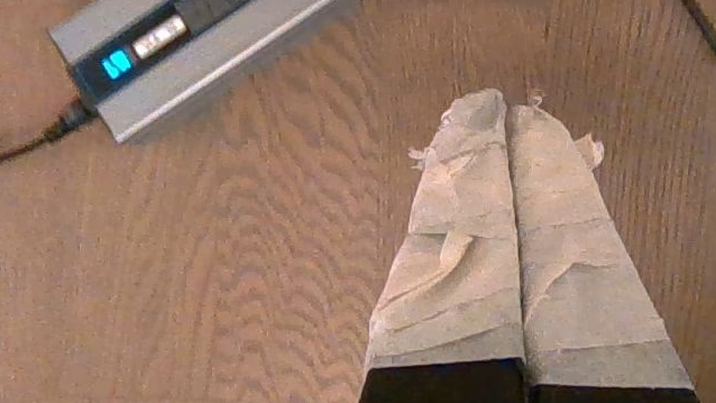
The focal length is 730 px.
1. How far off is pixel (174, 330) from whoever took this picture in mm? Just the number.
661
2. how far between pixel (18, 175) and pixel (155, 346)
I need it in mm. Just the number.
193
3. What's the range from the camera to pixel (155, 346) in mm? Just the number.
665
